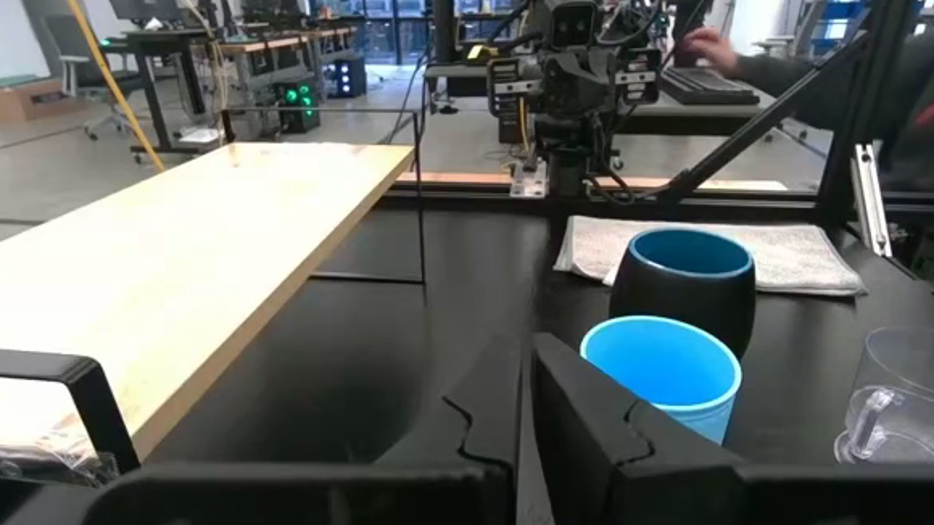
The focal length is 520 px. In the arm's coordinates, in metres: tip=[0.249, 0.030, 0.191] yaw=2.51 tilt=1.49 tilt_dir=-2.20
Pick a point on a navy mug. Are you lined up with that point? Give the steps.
Navy mug: at (657, 289)
Going straight down, the gripper lands: below the image
Offset right in the image ≈ 0.112 m
Offset up in the image ≈ 0.229 m
Image right, in the arm's axes = (cos(yaw), sin(yaw)) = (cos(2.51), sin(2.51)) = (-0.807, 0.590)
Image up, in the arm's axes = (-sin(yaw), cos(yaw)) = (-0.590, -0.807)
Move = offset right × image right + offset up × image up = 0.112 × (-0.807, 0.590) + 0.229 × (-0.590, -0.807) = (-0.225, -0.119) m
Goal = tip + move = (0.249, 0.030) + (-0.225, -0.119) = (0.024, -0.089) m
Distance to move = √((-0.225)² + (-0.119)²) = 0.255 m
Lined up (within 0.02 m)? 0.255 ≥ 0.02, so no
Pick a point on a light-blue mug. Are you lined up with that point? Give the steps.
Light-blue mug: at (661, 355)
Going straight down, the gripper lands: below the image
Offset right in the image ≈ 0.105 m
Offset up in the image ≈ 0.188 m
Image right, in the arm's axes = (cos(yaw), sin(yaw)) = (cos(2.51), sin(2.51)) = (-0.807, 0.590)
Image up, in the arm's axes = (-sin(yaw), cos(yaw)) = (-0.590, -0.807)
Move = offset right × image right + offset up × image up = 0.105 × (-0.807, 0.590) + 0.188 × (-0.590, -0.807) = (-0.196, -0.090) m
Goal = tip + move = (0.249, 0.030) + (-0.196, -0.090) = (0.053, -0.060) m
Distance to move = √((-0.196)² + (-0.090)²) = 0.216 m
Lined up (within 0.02 m)? 0.216 ≥ 0.02, so no
